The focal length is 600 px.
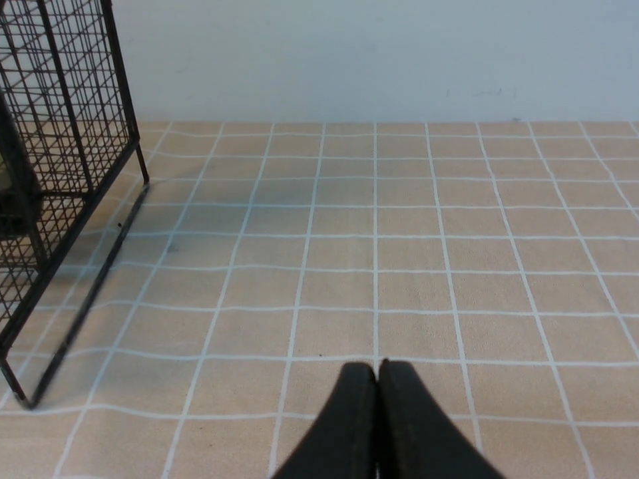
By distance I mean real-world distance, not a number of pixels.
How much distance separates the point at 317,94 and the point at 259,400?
1.173 ft

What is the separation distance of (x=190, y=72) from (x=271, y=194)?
0.17 meters

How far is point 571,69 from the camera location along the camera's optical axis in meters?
0.56

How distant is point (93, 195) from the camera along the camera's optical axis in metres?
0.43

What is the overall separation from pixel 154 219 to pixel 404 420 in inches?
16.98

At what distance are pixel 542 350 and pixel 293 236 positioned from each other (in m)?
0.20

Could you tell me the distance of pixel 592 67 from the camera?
1.840 ft

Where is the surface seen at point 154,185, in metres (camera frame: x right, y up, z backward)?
(-0.143, 0.047, -0.536)

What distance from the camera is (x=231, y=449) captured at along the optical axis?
311mm

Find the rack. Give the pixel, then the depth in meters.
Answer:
[19, 199], 0.348 meters

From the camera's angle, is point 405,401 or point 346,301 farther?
point 346,301

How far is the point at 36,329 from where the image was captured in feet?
1.30

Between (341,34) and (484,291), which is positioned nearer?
(484,291)

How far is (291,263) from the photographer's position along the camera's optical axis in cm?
43.5

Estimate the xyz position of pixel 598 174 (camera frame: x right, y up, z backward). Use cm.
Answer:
(24.0, 5.6, -50.9)

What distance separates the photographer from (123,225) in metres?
0.49

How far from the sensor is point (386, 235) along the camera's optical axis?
0.46 meters

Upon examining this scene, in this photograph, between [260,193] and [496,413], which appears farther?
[260,193]
